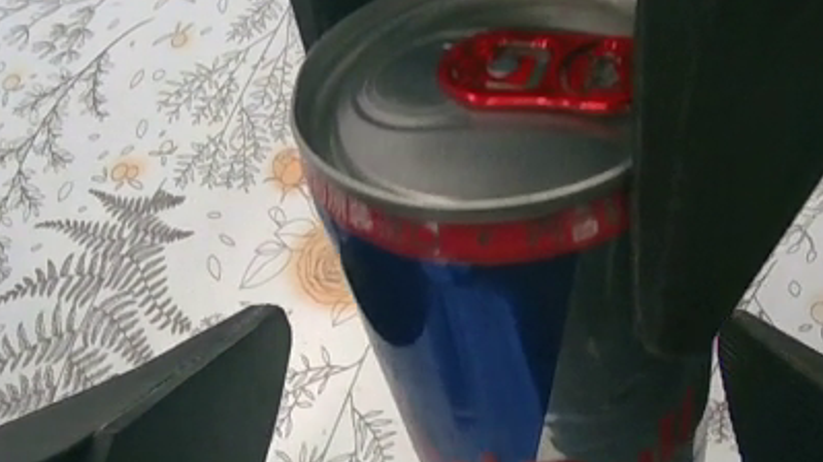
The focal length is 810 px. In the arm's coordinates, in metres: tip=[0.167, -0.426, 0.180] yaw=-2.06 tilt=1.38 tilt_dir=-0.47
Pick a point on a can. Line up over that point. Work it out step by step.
Can: at (465, 122)
Where the gripper would land: (498, 326)
Error right in the picture ≈ 0.004 m
Error up in the picture ≈ -0.003 m
Picture right, in the arm's axes = (cos(yaw), sin(yaw)) = (cos(-2.06), sin(-2.06)) = (-0.470, -0.883)
Picture up, in the arm's axes = (-sin(yaw), cos(yaw)) = (0.883, -0.470)
Move = error right × picture right + error up × picture up = 0.004 × (-0.470, -0.883) + (-0.003) × (0.883, -0.470) = (-0.005, -0.002) m
New position = tip + move = (0.167, -0.426) + (-0.005, -0.002) = (0.162, -0.428) m
Distance to move = √((-0.005)² + (-0.002)²) = 0.005 m
Lined up already (within 0.02 m)? 0.005 < 0.02, so yes
